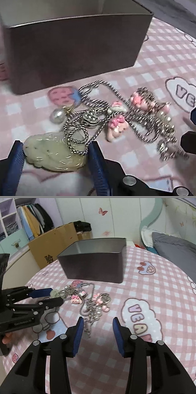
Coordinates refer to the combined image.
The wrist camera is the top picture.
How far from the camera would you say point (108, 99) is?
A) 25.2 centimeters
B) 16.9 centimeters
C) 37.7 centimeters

B) 16.9 centimeters

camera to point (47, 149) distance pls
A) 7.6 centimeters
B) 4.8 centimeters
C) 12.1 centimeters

C) 12.1 centimeters

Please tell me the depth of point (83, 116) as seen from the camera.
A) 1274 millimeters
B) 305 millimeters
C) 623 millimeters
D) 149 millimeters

D) 149 millimeters

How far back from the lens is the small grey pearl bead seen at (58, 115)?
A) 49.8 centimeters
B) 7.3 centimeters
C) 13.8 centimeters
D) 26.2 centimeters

C) 13.8 centimeters

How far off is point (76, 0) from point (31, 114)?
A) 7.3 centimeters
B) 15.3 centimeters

B) 15.3 centimeters

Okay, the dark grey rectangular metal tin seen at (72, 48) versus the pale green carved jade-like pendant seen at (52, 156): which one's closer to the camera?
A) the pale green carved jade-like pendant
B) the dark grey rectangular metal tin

A) the pale green carved jade-like pendant

